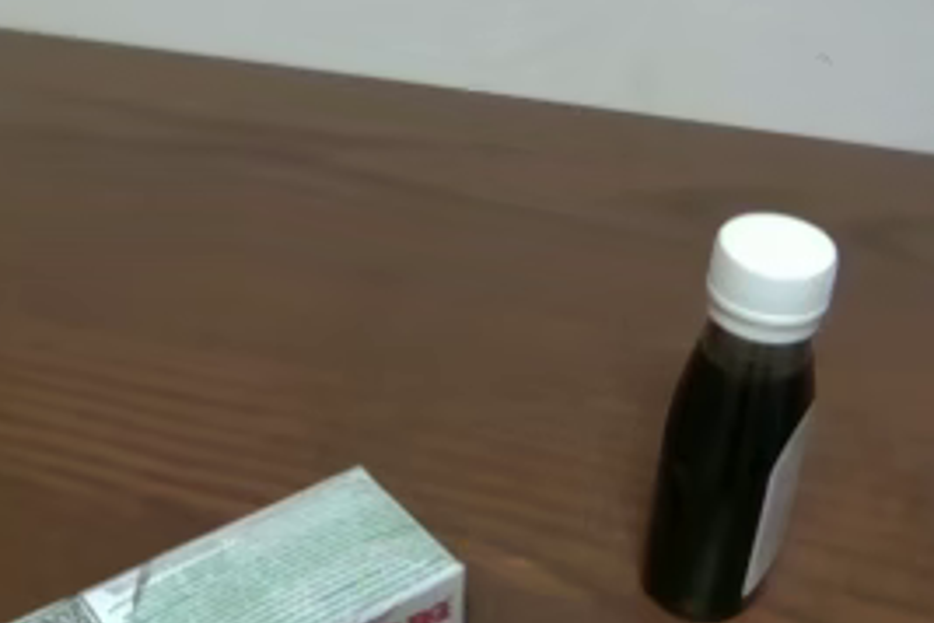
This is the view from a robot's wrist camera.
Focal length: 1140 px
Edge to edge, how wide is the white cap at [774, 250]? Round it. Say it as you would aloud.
One inch
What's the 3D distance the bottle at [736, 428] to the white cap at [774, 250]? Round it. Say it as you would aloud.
Two inches
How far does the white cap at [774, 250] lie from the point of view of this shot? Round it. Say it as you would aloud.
Eleven inches
